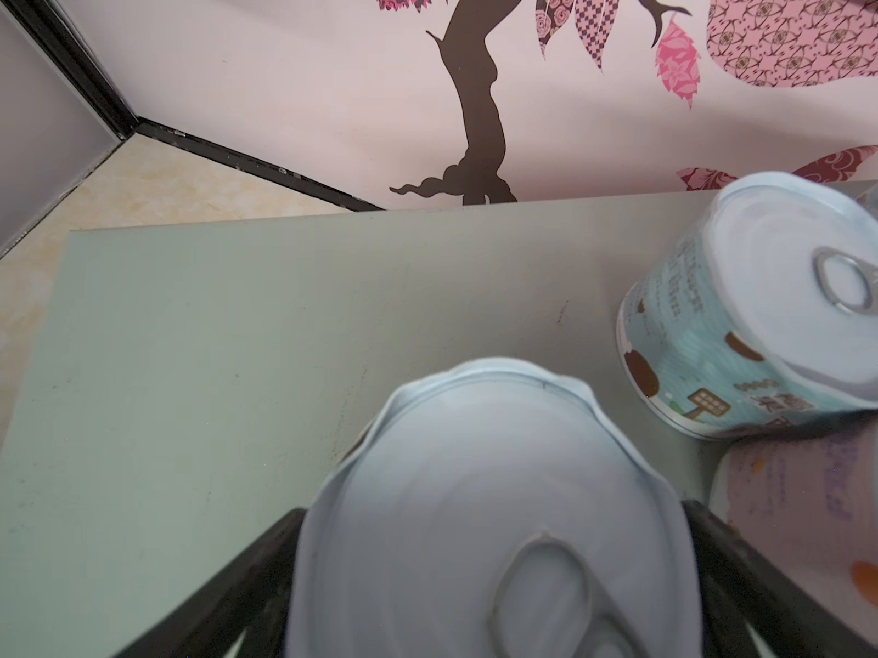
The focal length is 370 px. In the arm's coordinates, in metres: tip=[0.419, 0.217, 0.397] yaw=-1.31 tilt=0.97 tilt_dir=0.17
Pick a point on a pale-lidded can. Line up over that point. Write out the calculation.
Pale-lidded can: pixel (780, 325)
Spot straight below the gripper: (474, 522)
Error right in the picture ≈ 0.079 m
Error up in the picture ≈ 0.045 m
Picture right, in the arm's axes = (cos(yaw), sin(yaw)) = (cos(-1.31), sin(-1.31)) = (0.258, -0.966)
Picture up, in the arm's axes = (-sin(yaw), cos(yaw)) = (0.966, 0.258)
Move = error right × picture right + error up × picture up = 0.079 × (0.258, -0.966) + 0.045 × (0.966, 0.258) = (0.064, -0.065) m
Target = tip + move = (0.419, 0.217) + (0.064, -0.065) = (0.483, 0.152) m
Distance to move = √(0.064² + (-0.065)²) = 0.091 m
Lined up before the move (within 0.02 m)? 0.091 ≥ 0.02, so no
